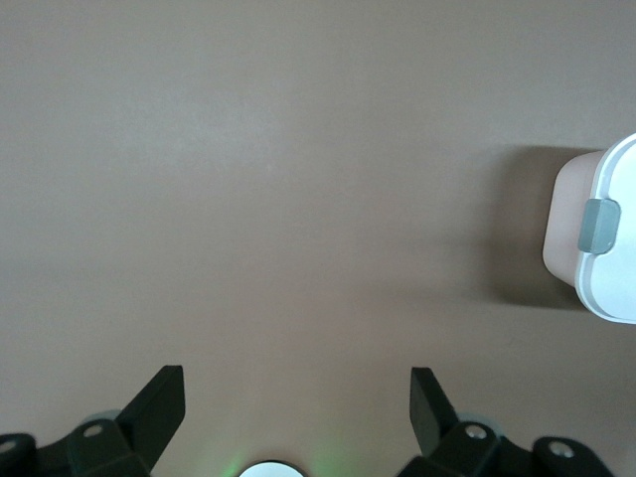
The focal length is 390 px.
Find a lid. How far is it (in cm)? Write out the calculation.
Location: (606, 273)
Endpoints: (605, 153), (605, 318)
Size in pixels = 318 − 153 = 165 px
Actual size ≈ 20.4 cm
Depth = focal length × actual size ÷ size in pixels = 390 × 20.4 ÷ 165 = 48.2 cm
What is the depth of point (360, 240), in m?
0.626
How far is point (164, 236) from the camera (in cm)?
63.2
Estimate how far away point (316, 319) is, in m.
0.649
